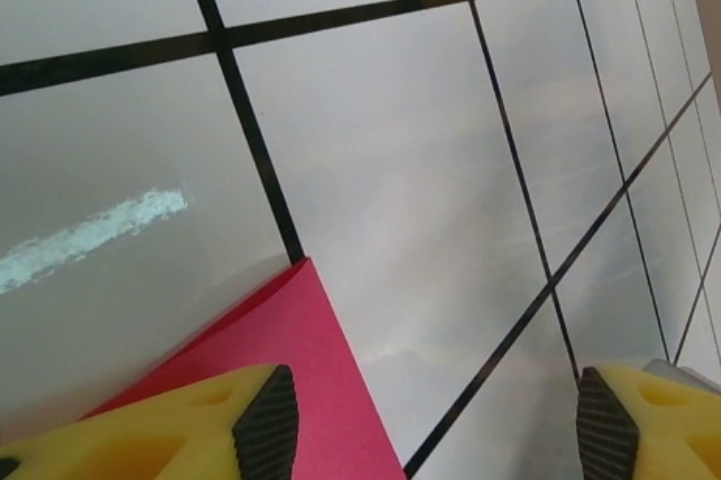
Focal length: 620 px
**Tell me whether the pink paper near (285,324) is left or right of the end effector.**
Left

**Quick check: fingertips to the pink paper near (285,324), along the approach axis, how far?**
Approximately 2.0 centimeters

